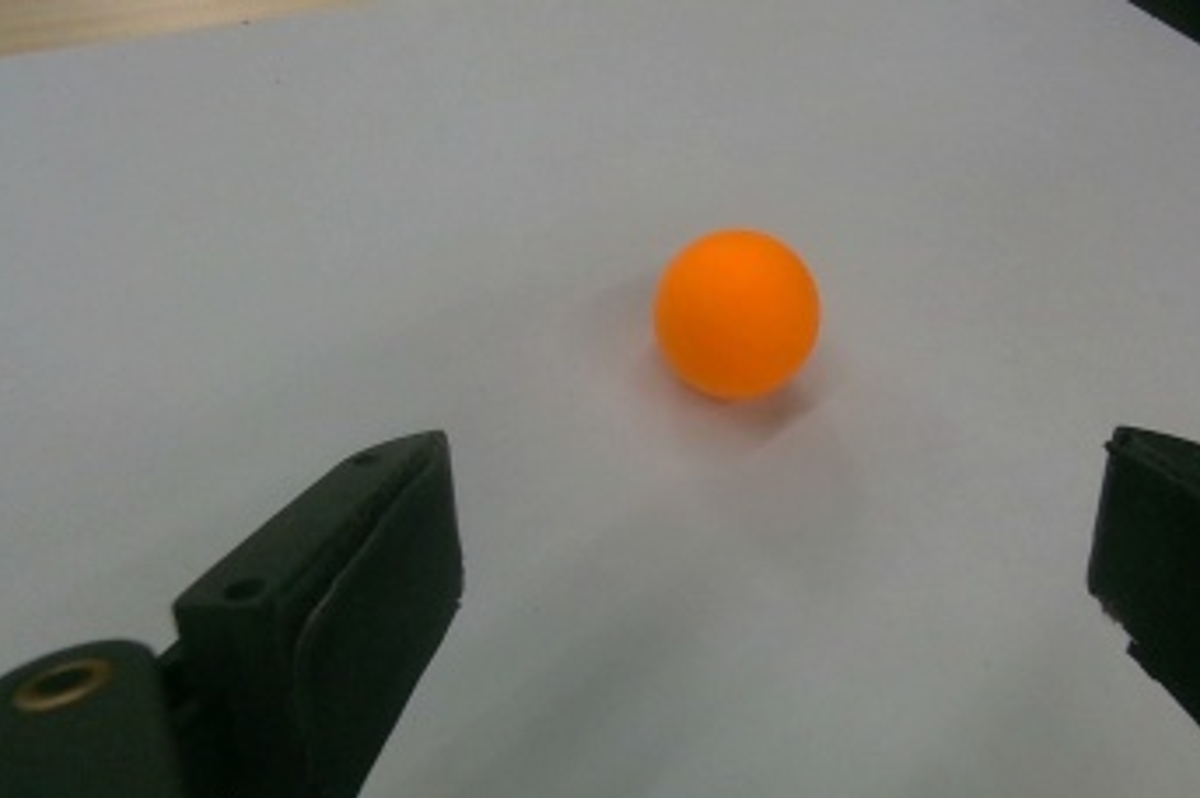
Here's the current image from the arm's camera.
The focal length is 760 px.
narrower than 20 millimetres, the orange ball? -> Nope
